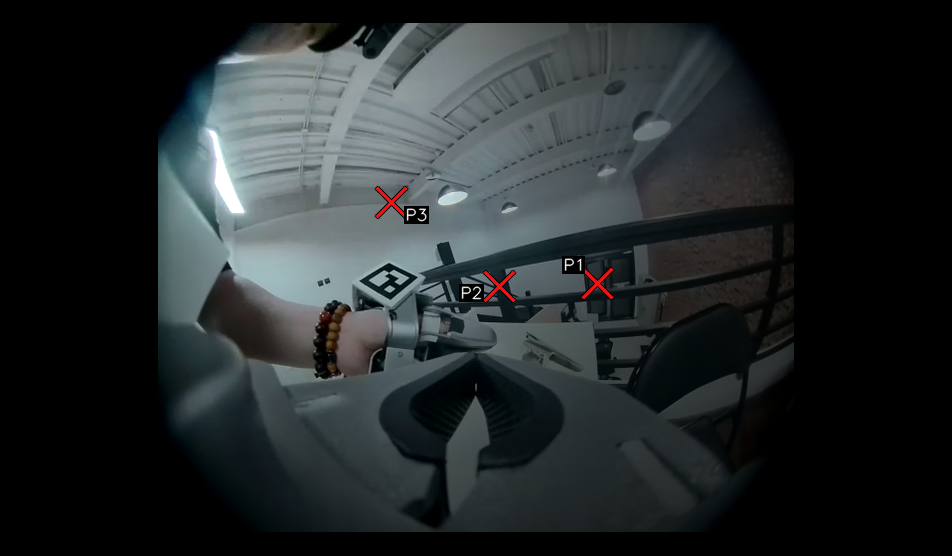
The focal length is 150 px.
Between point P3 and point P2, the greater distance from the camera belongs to point P3.
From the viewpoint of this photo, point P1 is 4.78 m away.
